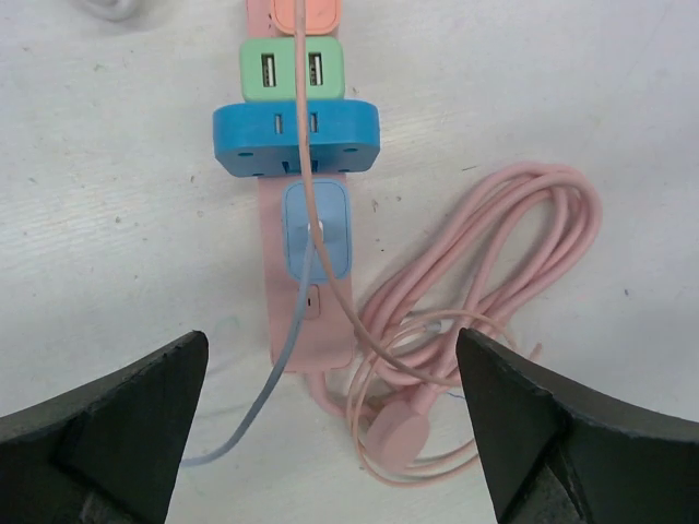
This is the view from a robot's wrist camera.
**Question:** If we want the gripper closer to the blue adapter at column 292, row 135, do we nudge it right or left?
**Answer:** Left

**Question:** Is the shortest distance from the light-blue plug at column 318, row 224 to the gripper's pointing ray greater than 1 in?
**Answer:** No

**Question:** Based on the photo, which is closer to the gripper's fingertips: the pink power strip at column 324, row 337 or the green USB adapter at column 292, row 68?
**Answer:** The pink power strip

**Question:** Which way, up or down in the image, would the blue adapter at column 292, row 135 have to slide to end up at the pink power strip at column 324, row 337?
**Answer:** Down

